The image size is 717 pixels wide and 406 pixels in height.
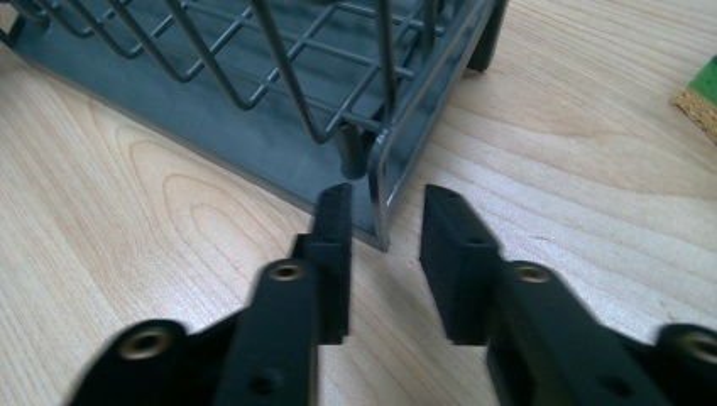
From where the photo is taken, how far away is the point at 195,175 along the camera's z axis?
15.7 centimetres

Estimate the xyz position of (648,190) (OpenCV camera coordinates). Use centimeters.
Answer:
(10.2, -0.4, 12.8)

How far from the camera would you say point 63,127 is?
0.18m

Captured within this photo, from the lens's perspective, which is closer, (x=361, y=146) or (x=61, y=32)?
(x=361, y=146)

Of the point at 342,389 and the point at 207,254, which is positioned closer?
the point at 342,389

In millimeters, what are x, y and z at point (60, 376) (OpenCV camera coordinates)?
(-104, 61, 128)

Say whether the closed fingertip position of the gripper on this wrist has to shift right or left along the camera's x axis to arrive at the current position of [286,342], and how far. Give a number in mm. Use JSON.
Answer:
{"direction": "left", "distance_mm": 19}

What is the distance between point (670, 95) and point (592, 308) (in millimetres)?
94

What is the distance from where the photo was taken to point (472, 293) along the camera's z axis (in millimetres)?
73

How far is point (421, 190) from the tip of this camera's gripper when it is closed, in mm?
34

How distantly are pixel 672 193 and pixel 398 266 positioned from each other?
9.8 cm

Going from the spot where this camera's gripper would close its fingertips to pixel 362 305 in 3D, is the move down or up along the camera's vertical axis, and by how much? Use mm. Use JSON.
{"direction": "down", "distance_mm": 28}

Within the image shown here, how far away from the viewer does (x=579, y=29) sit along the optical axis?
0.536 feet

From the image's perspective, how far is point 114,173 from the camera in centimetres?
16.3

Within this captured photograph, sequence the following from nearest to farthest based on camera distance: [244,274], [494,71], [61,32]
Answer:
[244,274] < [494,71] < [61,32]

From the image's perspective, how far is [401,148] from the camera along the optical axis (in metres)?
0.10

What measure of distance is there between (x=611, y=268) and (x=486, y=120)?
0.07 meters

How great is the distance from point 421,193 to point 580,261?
5.8 cm

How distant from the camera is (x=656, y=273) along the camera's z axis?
0.12 m

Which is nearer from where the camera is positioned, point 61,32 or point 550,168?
point 550,168

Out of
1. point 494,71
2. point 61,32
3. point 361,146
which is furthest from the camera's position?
point 61,32

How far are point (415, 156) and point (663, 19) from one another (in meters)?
0.15

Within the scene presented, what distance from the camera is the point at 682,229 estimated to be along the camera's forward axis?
121 mm

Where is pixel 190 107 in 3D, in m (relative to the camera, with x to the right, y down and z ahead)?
(-0.068, -0.039, 0.149)

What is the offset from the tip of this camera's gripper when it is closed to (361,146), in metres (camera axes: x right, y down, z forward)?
(-0.008, -0.022, -0.011)

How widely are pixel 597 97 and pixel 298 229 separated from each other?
0.428 ft

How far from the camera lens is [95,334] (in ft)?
0.43
